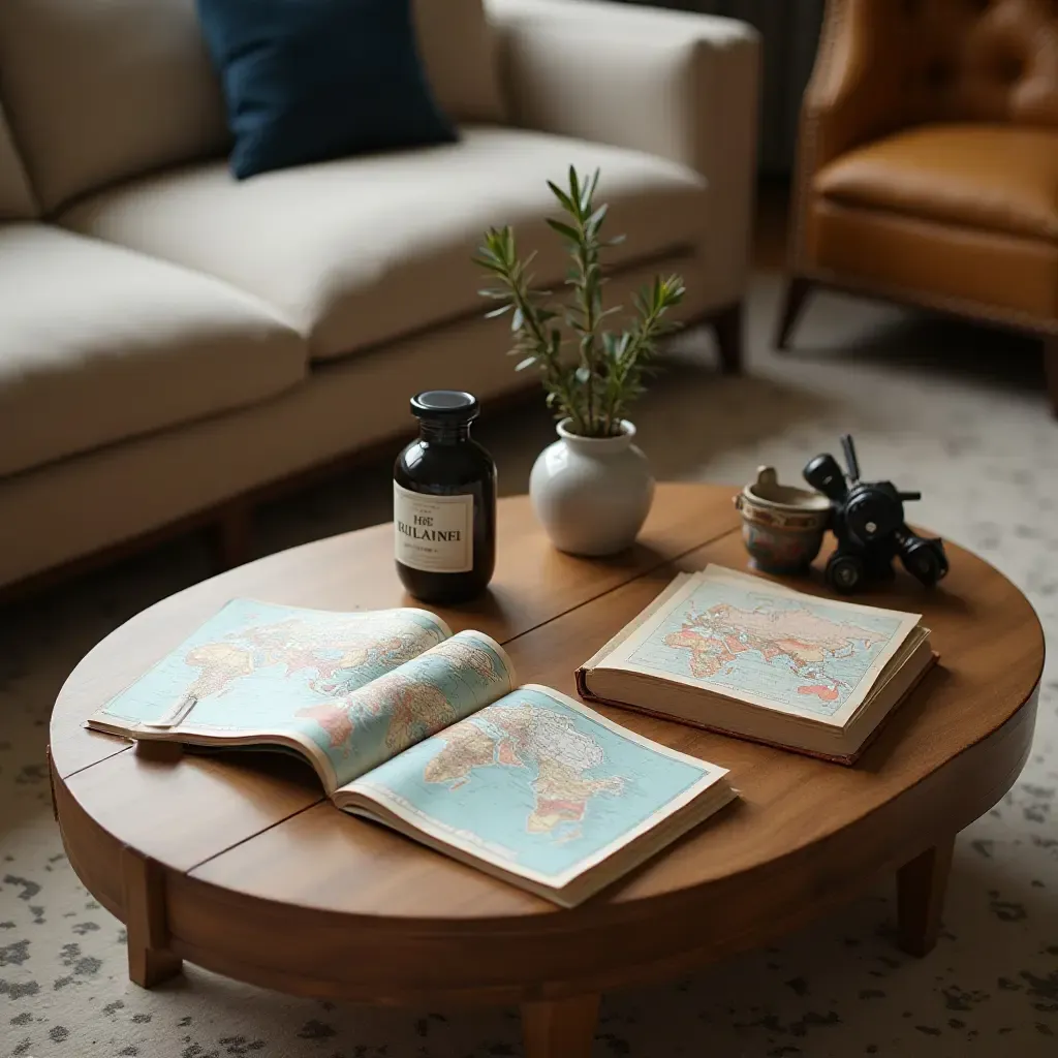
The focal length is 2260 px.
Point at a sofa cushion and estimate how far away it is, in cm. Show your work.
Position in the image: (390, 227)
Edges: (67, 222), (702, 201)
Span in the image = √((702 - 67)² + (222 - 201)²) = 635 px
Real span ≈ 69.4 cm
Distance = focal length × real span / span in the image = 2260 × 69.4 / 635 = 247.0 cm
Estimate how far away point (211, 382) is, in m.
2.188
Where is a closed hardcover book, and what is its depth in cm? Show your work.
Position in the image: (764, 664)
Edges: (586, 661), (923, 674)
Span in the image = √((923 - 586)² + (674 - 661)²) = 337 px
Real span ≈ 24.2 cm
Distance = focal length × real span / span in the image = 2260 × 24.2 / 337 = 162.3 cm
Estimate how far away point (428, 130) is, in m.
2.721
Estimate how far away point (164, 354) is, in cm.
214.5
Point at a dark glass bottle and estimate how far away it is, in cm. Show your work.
Position in the image: (444, 501)
Edges: (444, 390), (444, 601)
Span in the image = 601 - 390 = 211 px
Real span ≈ 16.0 cm
Distance = focal length × real span / span in the image = 2260 × 16.0 / 211 = 171.4 cm
